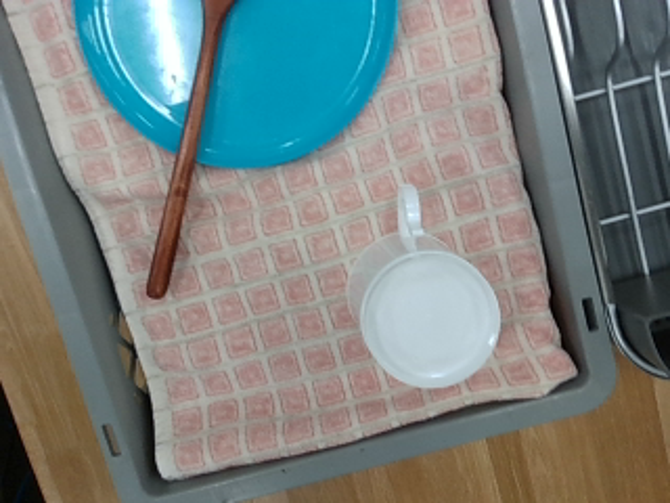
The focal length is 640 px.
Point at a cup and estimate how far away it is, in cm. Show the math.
Position in the image: (423, 307)
Edges: (364, 337), (463, 260)
Size in the image = √((463 - 364)² + (337 - 260)²) = 125 px
Real size ≈ 6.1 cm
Depth = focal length × real size / size in the image = 640 × 6.1 / 125 = 31.2 cm
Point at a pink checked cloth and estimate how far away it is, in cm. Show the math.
Position in the image: (262, 372)
Edges: (99, 240), (515, 140)
Size in the image = √((515 - 99)² + (240 - 140)²) = 428 px
Real size ≈ 25.4 cm
Depth = focal length × real size / size in the image = 640 × 25.4 / 428 = 38.0 cm
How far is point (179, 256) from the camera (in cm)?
38.7
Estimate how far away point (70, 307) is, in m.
0.36
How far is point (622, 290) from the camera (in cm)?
40.3
